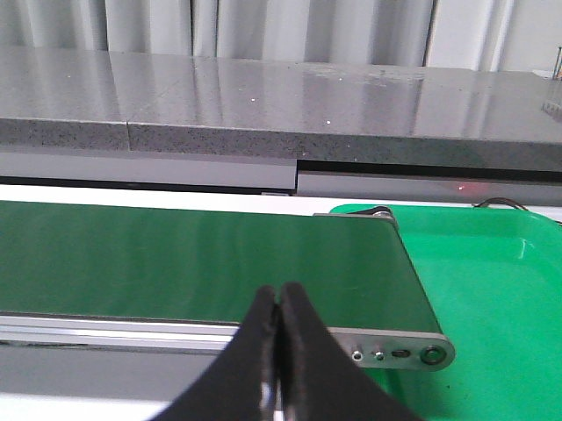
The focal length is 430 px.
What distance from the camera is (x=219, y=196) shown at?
0.590 m

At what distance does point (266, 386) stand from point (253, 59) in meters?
1.133

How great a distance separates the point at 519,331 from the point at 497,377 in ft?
0.213

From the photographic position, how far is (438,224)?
505 mm

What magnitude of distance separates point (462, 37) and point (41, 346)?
1.122 meters

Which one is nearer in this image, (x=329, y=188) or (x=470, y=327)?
(x=470, y=327)

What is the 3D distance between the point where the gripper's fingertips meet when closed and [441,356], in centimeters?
19.1

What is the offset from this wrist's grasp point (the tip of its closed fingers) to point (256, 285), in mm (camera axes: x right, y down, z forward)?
(-18, 28, 189)

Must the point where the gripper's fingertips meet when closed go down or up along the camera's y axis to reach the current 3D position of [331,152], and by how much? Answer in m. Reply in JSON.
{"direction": "up", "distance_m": 0.095}

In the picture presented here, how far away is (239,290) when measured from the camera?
0.298 metres

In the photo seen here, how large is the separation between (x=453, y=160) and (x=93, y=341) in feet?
1.563

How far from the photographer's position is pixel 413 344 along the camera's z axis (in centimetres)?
26.5

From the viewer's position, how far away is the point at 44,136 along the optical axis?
561 mm

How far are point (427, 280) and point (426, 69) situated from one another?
0.785 meters

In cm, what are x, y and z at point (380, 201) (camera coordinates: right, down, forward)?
(14.2, 0.1, 59.9)

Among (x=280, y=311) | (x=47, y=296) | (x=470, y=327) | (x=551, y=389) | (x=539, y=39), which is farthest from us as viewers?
(x=539, y=39)

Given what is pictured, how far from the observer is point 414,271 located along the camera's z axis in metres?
0.329

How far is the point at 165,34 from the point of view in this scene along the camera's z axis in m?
1.084

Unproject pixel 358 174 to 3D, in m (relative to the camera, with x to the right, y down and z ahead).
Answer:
(0.111, -0.035, 0.593)

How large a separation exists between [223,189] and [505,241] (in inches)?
14.13

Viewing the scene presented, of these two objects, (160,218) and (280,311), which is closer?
(280,311)

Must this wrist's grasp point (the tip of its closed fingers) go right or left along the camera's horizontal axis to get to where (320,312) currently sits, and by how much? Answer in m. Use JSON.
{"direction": "right", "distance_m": 0.024}

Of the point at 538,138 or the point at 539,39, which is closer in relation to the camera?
the point at 538,138

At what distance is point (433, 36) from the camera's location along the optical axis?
108.5cm

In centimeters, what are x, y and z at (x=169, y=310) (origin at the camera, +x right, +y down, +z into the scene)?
(-6.9, 7.1, 27.8)

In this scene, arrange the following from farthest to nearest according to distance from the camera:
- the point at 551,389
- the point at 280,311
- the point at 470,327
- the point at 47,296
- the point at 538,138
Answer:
the point at 538,138 → the point at 470,327 → the point at 551,389 → the point at 47,296 → the point at 280,311

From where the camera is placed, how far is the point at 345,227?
0.382m
